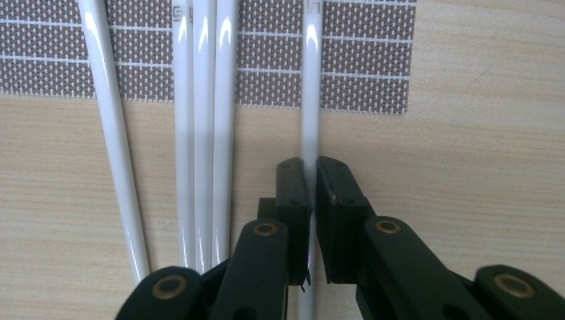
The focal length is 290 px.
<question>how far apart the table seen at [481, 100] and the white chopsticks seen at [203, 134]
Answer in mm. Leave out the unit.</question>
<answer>102</answer>
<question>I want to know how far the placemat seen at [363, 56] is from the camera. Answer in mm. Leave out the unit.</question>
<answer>104</answer>
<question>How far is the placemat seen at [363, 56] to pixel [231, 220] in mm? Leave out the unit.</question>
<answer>79</answer>
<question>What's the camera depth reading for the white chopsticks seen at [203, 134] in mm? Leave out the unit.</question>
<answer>105</answer>
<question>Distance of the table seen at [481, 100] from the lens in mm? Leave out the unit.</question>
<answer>105</answer>
